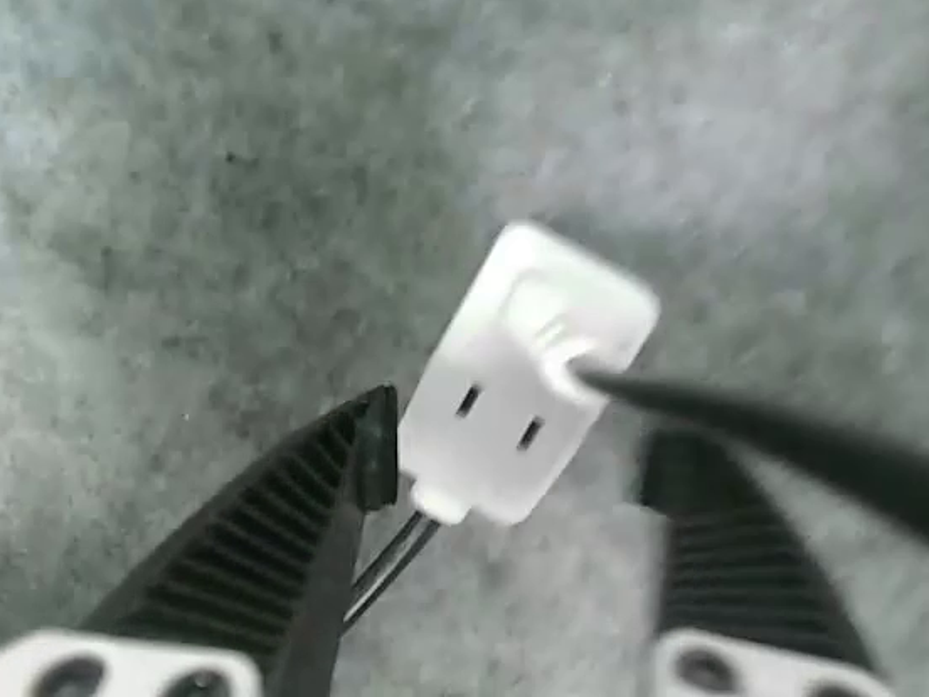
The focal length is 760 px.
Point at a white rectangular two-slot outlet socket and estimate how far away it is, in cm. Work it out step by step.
Position in the image: (525, 369)
Edges: (442, 520), (591, 255)
Size in the image = √((591 − 442)² + (520 − 255)²) = 304 px
True size ≈ 5.9 cm
Distance = focal length × true size / size in the image = 760 × 5.9 / 304 = 14.8 cm
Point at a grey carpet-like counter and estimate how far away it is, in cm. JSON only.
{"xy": [165, 91], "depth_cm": 15.1}
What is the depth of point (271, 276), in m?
0.15
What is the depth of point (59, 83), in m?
0.15
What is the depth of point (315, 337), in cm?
15.2
